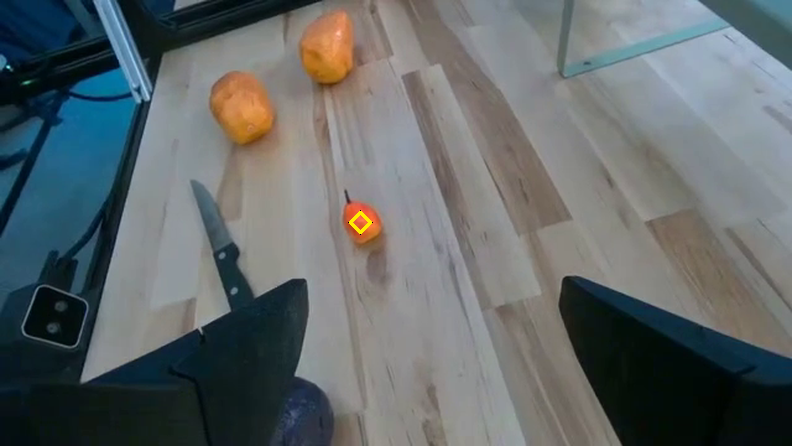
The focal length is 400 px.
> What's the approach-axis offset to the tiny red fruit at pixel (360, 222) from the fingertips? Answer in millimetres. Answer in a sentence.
The tiny red fruit at pixel (360, 222) is 195 millimeters ahead.
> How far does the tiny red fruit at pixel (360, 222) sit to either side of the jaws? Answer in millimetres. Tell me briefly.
Around 45 millimeters left.
